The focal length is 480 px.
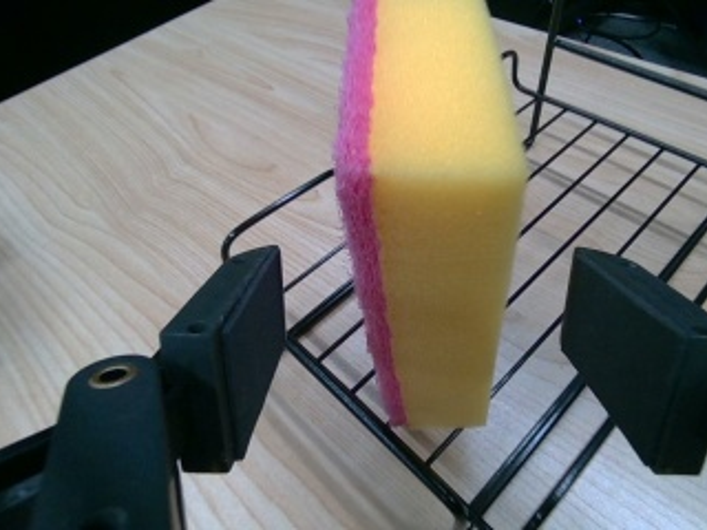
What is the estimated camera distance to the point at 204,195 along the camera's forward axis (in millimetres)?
299

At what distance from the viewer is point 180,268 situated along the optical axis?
0.263 metres

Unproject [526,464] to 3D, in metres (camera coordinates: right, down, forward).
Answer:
(0.065, 0.074, 0.174)

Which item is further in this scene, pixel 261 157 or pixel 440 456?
pixel 261 157

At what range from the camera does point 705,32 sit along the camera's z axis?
114.3 centimetres

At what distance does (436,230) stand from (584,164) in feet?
0.765

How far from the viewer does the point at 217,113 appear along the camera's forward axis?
35.5 cm

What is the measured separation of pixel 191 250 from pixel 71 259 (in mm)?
71

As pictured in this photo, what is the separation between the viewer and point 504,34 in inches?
14.65

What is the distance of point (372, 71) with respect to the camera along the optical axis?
8.4cm

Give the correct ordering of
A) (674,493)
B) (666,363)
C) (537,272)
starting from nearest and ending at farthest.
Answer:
(666,363)
(674,493)
(537,272)

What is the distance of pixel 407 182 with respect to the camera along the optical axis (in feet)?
0.230

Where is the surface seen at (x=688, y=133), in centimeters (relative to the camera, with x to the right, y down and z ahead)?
(20.1, -7.9, 27.3)

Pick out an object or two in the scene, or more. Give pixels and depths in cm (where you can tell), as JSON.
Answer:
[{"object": "wire rack", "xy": [626, 188]}, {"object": "sponge", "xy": [431, 208], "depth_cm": 7.2}]

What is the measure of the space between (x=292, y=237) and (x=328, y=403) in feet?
0.327

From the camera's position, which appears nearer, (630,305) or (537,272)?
(630,305)

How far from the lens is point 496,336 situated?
10.2 centimetres

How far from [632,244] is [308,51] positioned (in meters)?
0.292
